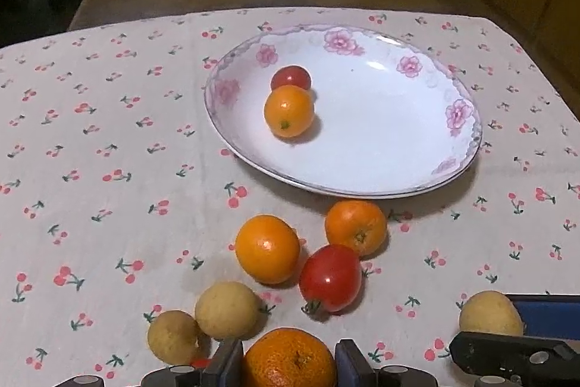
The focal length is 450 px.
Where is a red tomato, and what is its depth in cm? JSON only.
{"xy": [331, 278], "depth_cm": 21.4}
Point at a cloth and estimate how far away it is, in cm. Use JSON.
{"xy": [70, 198], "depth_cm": 25.6}
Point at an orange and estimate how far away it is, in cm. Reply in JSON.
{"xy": [288, 373], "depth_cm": 13.7}
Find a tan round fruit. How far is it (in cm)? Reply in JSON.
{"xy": [489, 311], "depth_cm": 16.8}
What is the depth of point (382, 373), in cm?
11.0
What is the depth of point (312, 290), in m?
0.216
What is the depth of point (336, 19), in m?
0.383
